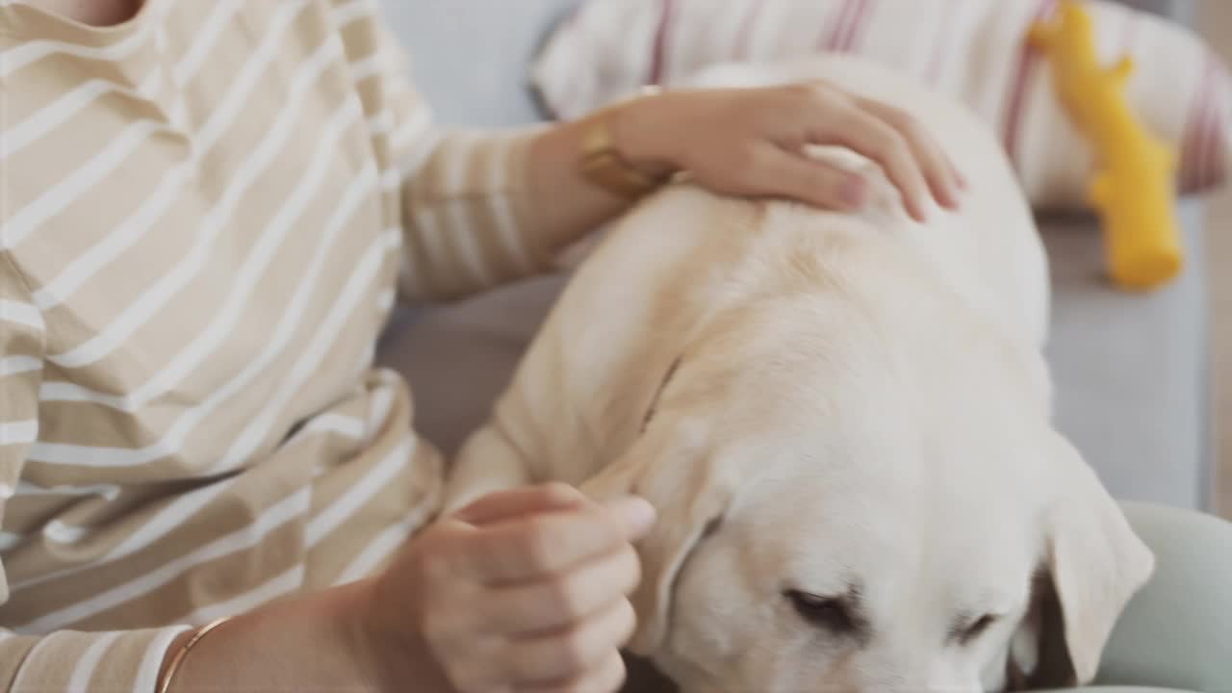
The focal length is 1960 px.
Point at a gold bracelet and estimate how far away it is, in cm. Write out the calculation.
Location: (612, 161)
Edges: (590, 123), (637, 197)
Size in the image = √((637 − 590)² + (197 − 123)²) = 88 px
True size ≈ 5.0 cm
Distance from the camera = focal length × true size ÷ size in the image = 1960 × 5.0 ÷ 88 = 111.4 cm
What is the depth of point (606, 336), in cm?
100.9
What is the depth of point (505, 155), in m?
1.18
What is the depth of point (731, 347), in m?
0.91
